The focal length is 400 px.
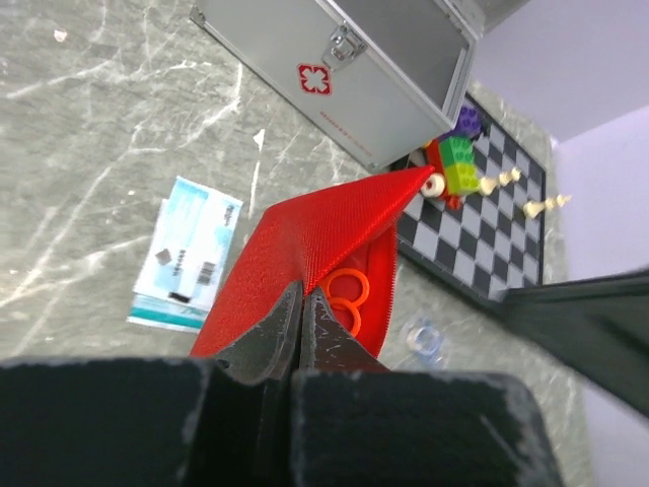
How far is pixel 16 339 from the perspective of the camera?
25.0cm

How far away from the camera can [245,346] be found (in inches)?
3.45

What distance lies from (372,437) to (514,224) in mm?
625

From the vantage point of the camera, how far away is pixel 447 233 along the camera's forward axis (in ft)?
1.608

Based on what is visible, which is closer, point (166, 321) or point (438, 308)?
point (166, 321)

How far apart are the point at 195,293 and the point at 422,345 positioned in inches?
10.45

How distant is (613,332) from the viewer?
15.1cm

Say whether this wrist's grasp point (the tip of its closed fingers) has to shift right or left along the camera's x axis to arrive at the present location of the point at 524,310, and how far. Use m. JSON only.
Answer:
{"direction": "right", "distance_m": 0.090}

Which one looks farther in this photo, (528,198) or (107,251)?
(528,198)

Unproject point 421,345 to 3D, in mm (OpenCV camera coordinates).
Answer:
(111, 113, 450)

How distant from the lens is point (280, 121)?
0.411m

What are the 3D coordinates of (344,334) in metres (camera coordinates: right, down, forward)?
(0.005, 0.021, 0.096)

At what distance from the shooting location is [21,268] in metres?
0.260

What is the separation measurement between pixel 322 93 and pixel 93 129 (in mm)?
210

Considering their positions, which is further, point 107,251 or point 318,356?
point 107,251

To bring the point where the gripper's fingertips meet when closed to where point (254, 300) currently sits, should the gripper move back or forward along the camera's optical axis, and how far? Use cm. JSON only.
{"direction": "forward", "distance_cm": 2.1}

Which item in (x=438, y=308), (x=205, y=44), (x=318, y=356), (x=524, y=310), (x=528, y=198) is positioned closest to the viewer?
(x=318, y=356)

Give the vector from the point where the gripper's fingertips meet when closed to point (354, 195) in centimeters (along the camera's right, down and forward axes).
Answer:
(2.0, -4.0, 3.0)

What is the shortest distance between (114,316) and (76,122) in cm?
15.1

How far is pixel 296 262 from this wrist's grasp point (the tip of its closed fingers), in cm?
1.7

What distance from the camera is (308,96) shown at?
0.406 m

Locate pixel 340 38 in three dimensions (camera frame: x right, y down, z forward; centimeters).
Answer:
(1.5, -17.7, 33.7)

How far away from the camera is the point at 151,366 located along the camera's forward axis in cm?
3.4

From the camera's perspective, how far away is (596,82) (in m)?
0.654

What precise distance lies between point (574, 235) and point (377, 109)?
0.552 m

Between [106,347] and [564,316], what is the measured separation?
0.279m

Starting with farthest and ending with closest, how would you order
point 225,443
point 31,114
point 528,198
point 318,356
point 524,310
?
point 528,198, point 31,114, point 524,310, point 318,356, point 225,443
